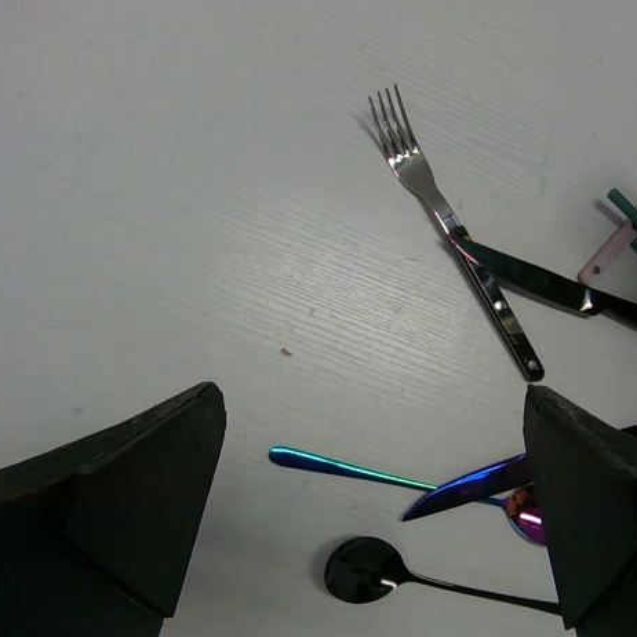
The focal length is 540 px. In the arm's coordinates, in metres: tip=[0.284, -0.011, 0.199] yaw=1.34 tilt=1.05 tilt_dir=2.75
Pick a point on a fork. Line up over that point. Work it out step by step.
Fork: at (403, 152)
Going straight down, the gripper lands at: (302, 404)
Error right in the image ≈ 0.062 m
Error up in the image ≈ 0.166 m
Image right, in the arm's axes = (cos(yaw), sin(yaw)) = (cos(1.34), sin(1.34)) = (0.229, 0.973)
Image up, in the arm's axes = (-sin(yaw), cos(yaw)) = (-0.973, 0.229)
Move = error right × image right + error up × image up = 0.062 × (0.229, 0.973) + 0.166 × (-0.973, 0.229) = (-0.147, 0.098) m
New position = tip + move = (0.284, -0.011) + (-0.147, 0.098) = (0.137, 0.087) m
Length of the move = √((-0.147)² + 0.098²) = 0.177 m
Lined up already (within 0.02 m)? 0.177 ≥ 0.02, so no
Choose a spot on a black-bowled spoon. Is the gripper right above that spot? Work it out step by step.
Black-bowled spoon: at (366, 568)
Going straight down, the gripper lands at: (302, 404)
Error right in the image ≈ 0.038 m
Error up in the image ≈ -0.096 m
Image right, in the arm's axes = (cos(yaw), sin(yaw)) = (cos(1.34), sin(1.34)) = (0.229, 0.973)
Image up, in the arm's axes = (-sin(yaw), cos(yaw)) = (-0.973, 0.229)
Move = error right × image right + error up × image up = 0.038 × (0.229, 0.973) + (-0.096) × (-0.973, 0.229) = (0.102, 0.015) m
New position = tip + move = (0.284, -0.011) + (0.102, 0.015) = (0.386, 0.004) m
Length of the move = √(0.102² + 0.015²) = 0.103 m
Lined up (within 0.02 m)? 0.103 ≥ 0.02, so no
